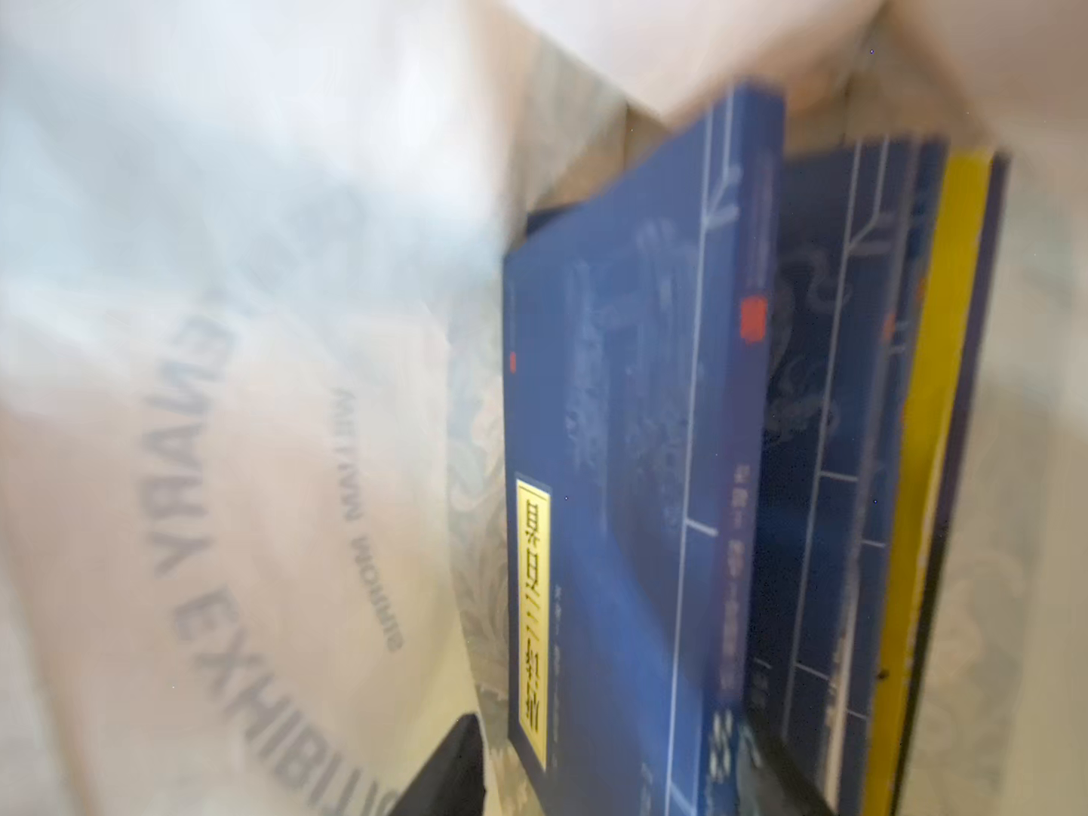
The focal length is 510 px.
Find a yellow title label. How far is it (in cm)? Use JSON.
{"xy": [533, 501], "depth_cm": 16.6}
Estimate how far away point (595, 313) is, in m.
0.124
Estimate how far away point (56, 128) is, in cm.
7.3
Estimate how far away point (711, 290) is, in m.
0.086
